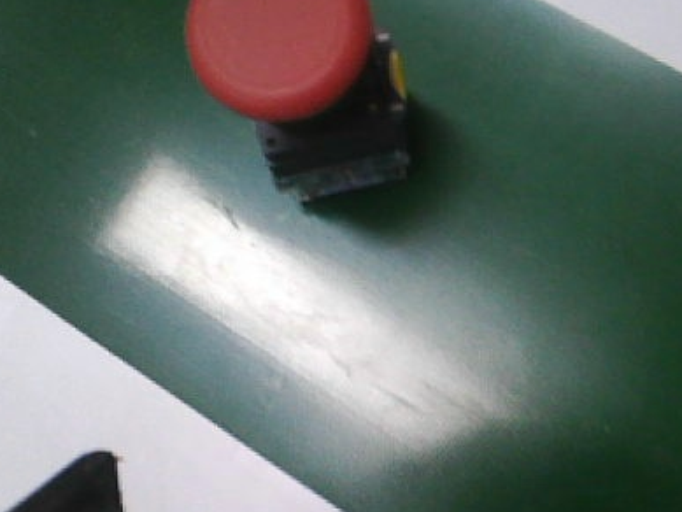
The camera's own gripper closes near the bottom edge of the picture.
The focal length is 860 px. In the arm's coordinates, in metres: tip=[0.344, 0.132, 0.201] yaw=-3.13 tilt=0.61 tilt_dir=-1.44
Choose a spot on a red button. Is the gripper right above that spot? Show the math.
Red button: pixel (277, 16)
Going straight down, the gripper lands at: (458, 499)
Offset right in the picture ≈ -0.029 m
Offset up in the picture ≈ 0.091 m
Picture right, in the arm's axes = (cos(yaw), sin(yaw)) = (cos(-3.13), sin(-3.13)) = (-1.000, -0.012)
Picture up, in the arm's axes = (-sin(yaw), cos(yaw)) = (0.012, -1.000)
Move = offset right * picture right + offset up * picture up = -0.029 * (-1.000, -0.012) + 0.091 * (0.012, -1.000) = (0.030, -0.091) m
New position = tip + move = (0.344, 0.132) + (0.030, -0.091) = (0.374, 0.041) m
Distance to move = sqrt(0.030^2 + (-0.091)^2) = 0.096 m
Lined up (within 0.02 m)? 0.096 >= 0.02, so no
